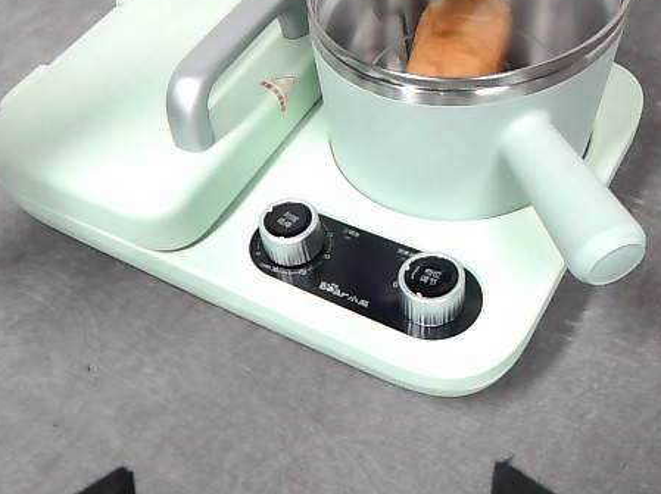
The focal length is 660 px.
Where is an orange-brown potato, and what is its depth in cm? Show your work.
Position in the image: (464, 34)
Opposite edges: (416, 29), (509, 36)
Span in pixels = √((509 − 416)² + (36 − 29)²) = 93 px
True span ≈ 4.5 cm
Depth = focal length × true span ÷ span in pixels = 660 × 4.5 ÷ 93 = 31.9 cm
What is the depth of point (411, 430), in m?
0.36
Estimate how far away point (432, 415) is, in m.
0.37
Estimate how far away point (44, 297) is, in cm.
45.3
